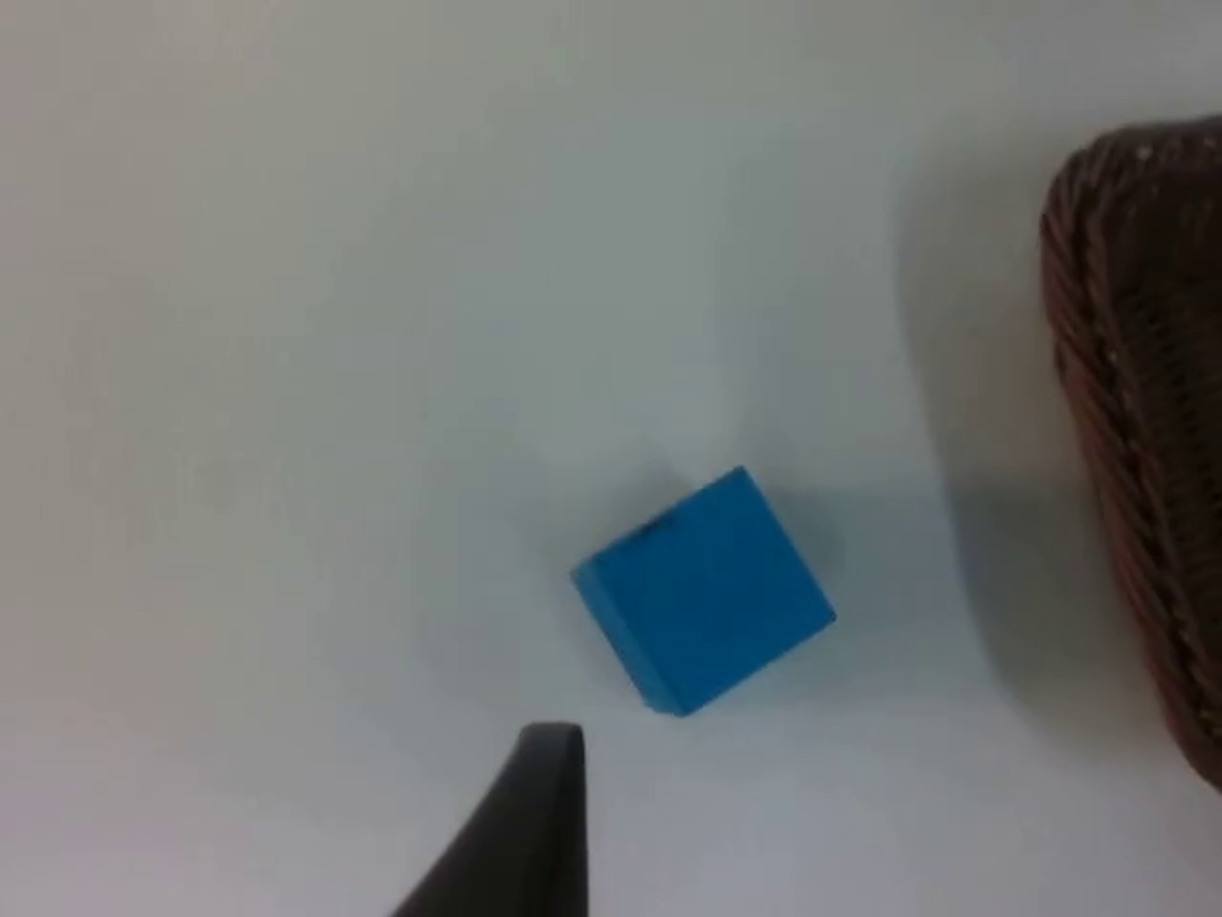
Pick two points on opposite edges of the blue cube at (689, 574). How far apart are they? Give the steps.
Physical size: about 4.7 cm
Edge pixels: (655, 519), (750, 673)
Apparent size = sqrt((750 - 655)^2 + (673 - 519)^2) = 181 px
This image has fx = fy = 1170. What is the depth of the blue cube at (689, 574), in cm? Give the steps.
Distance from the camera = focal length * physical size / apparent size = 1170 * 4.7 / 181 = 30.4 cm
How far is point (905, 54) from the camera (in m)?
0.399
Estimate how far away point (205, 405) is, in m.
0.344
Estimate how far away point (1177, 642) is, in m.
0.307
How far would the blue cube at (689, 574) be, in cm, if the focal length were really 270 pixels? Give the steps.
Distance from the camera = focal length * physical size / apparent size = 270 * 4.7 / 181 = 7.0 cm
